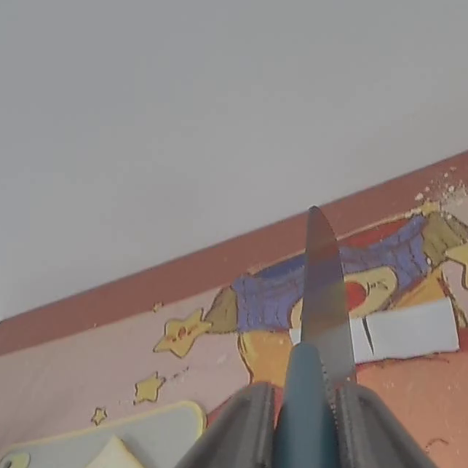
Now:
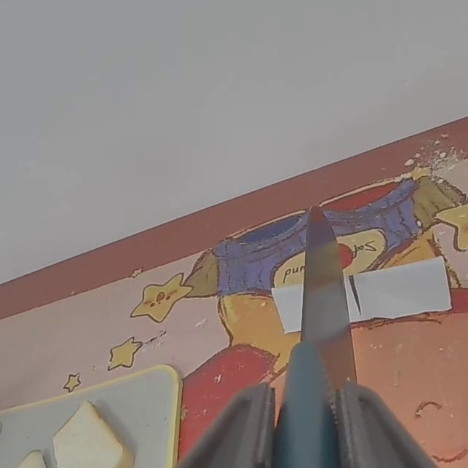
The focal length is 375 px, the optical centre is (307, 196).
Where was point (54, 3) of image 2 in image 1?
[70, 46]
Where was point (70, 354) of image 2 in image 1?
[95, 387]
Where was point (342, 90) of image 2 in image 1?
[352, 127]
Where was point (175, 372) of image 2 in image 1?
[199, 407]
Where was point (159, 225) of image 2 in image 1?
[177, 258]
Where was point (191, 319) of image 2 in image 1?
[212, 356]
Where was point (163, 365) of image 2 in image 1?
[187, 400]
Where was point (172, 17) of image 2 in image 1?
[185, 59]
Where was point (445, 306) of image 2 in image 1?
[453, 345]
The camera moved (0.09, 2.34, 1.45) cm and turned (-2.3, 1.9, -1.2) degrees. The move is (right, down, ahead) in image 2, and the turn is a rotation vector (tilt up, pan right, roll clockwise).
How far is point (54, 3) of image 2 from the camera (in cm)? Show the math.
Match in image 1: (70, 46)
Lens distortion: too large to triangulate
Estimated depth ≈ 35.7 cm
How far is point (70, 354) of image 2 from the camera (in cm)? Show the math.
Match in image 1: (95, 387)
Lens distortion: too large to triangulate
Estimated depth ≈ 31.7 cm
